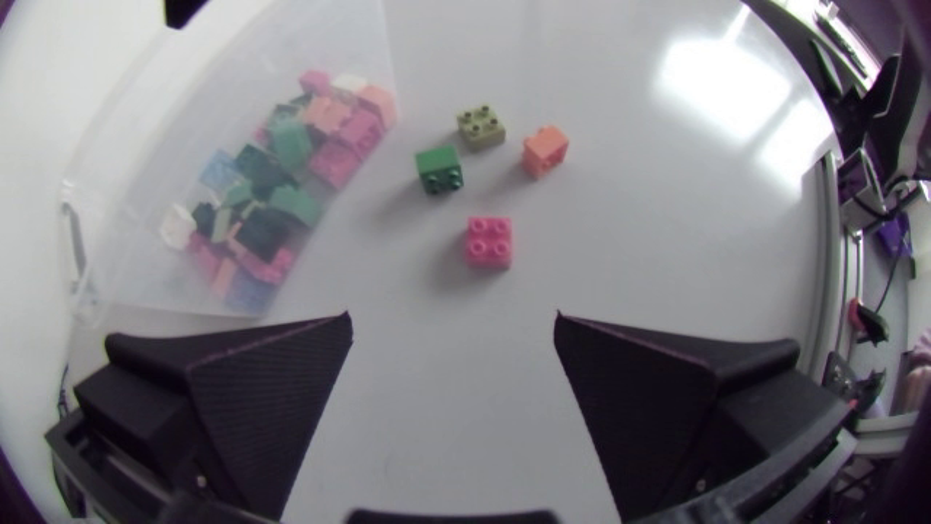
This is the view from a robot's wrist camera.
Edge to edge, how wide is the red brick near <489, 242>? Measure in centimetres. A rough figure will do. 3 cm.
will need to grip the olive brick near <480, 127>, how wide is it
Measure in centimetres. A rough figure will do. 3 cm.
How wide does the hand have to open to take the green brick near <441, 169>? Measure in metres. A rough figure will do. 0.03 m.
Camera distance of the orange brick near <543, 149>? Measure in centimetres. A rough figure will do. 23 cm.
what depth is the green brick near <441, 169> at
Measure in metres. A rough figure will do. 0.24 m.
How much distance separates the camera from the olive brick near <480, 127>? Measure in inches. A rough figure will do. 10 in.
